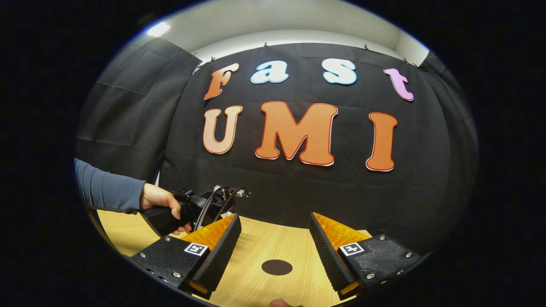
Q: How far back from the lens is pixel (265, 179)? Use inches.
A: I'd say 26 inches.
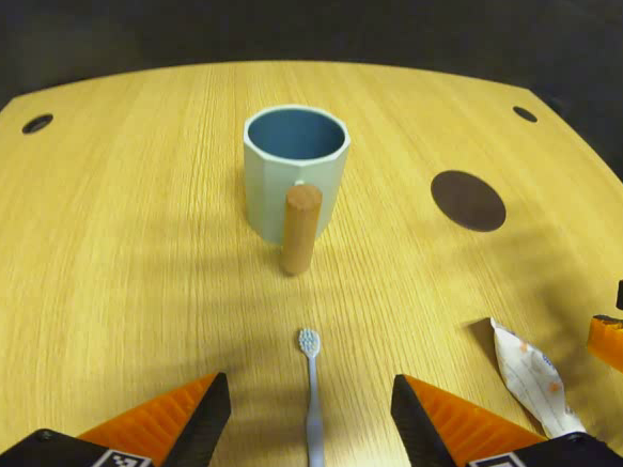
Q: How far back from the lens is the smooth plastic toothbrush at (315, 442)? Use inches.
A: I'd say 7 inches.
